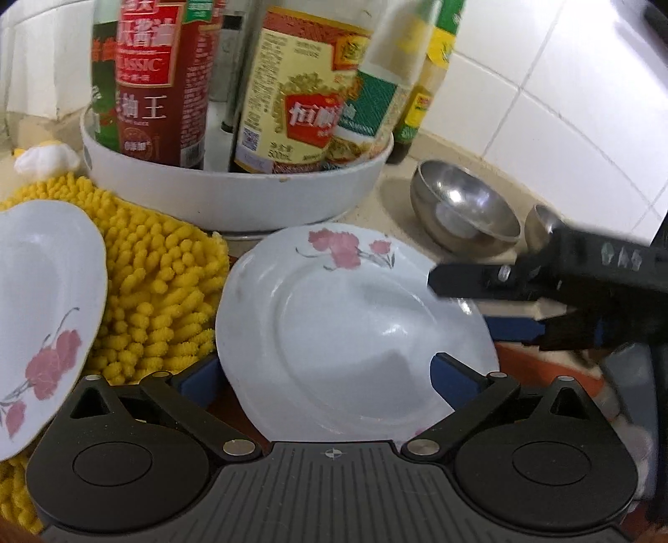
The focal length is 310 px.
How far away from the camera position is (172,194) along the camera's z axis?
0.158 metres

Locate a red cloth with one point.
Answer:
(538,368)

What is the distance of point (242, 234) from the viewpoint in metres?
0.198

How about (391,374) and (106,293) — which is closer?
(106,293)

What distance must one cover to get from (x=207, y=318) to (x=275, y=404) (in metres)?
0.054

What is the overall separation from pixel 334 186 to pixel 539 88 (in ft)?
1.109

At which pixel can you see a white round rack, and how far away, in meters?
(234, 192), 0.164 meters

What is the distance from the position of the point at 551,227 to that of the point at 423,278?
0.274 metres

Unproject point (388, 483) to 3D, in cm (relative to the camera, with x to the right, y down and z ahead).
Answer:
(1.1, 3.8, 5.0)

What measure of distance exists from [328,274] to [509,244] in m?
0.165

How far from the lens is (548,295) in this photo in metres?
0.108

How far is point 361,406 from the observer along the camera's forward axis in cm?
14.5

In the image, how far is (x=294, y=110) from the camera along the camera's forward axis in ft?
0.468

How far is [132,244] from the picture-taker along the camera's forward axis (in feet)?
0.490

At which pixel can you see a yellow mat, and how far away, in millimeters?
(158, 292), 140 millimeters

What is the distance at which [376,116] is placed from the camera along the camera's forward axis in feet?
0.638

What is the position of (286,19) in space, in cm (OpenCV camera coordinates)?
(-2.2, -12.2, 10.5)

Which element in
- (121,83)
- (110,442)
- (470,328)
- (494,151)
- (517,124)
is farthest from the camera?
(494,151)

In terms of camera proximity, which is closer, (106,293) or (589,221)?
(106,293)

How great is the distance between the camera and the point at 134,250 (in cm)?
14.8
